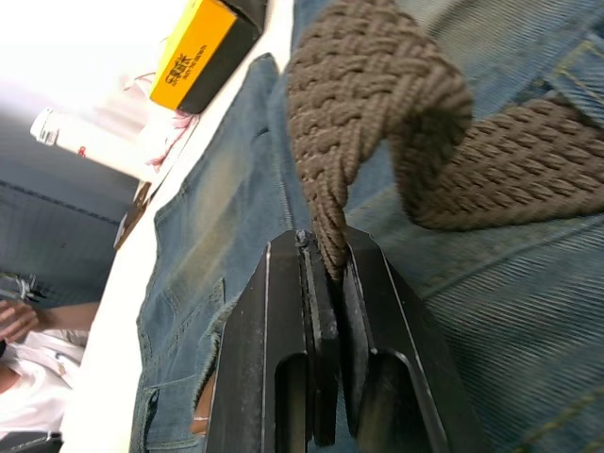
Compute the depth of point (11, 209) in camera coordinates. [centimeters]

~90.7 centimeters

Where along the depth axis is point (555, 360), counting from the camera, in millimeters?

~74 millimeters

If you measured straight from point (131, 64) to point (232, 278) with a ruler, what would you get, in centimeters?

~57.6 centimeters

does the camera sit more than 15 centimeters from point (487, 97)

No

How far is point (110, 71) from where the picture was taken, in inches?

~25.4 inches

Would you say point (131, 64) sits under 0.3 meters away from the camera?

No

